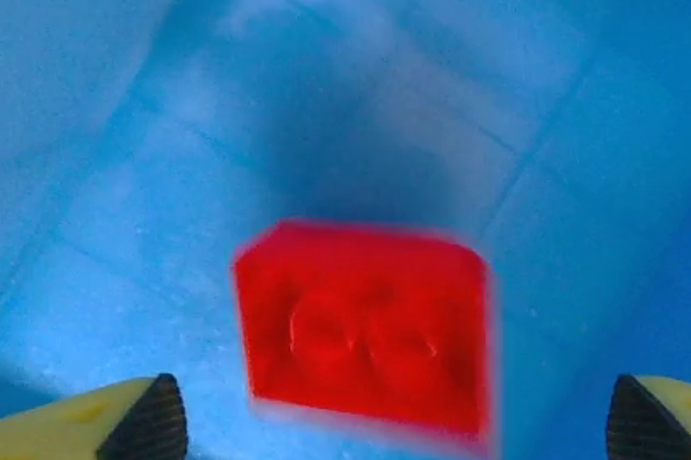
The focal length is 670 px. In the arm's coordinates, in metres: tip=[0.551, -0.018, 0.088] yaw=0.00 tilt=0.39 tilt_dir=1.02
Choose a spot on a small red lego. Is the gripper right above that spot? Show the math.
Small red lego: at (362, 319)
Spot straight below the gripper: (363, 338)
Gap right in the picture ≈ 0.000 m
Gap up in the picture ≈ 0.004 m
Picture right, in the arm's axes = (cos(yaw), sin(yaw)) = (cos(0.00), sin(0.00)) = (1.000, 0.000)
Picture up, in the arm's axes = (-sin(yaw), cos(yaw)) = (0.000, 1.000)
Move = gap right * picture right + gap up * picture up = 0.000 * (1.000, 0.000) + 0.004 * (0.000, 1.000) = (0.000, 0.004) m
Goal = tip + move = (0.551, -0.018) + (0.000, 0.004) = (0.551, -0.014) m
Distance to move = sqrt(0.000^2 + 0.004^2) = 0.004 m
Lined up (within 0.02 m)? 0.004 < 0.02, so yes
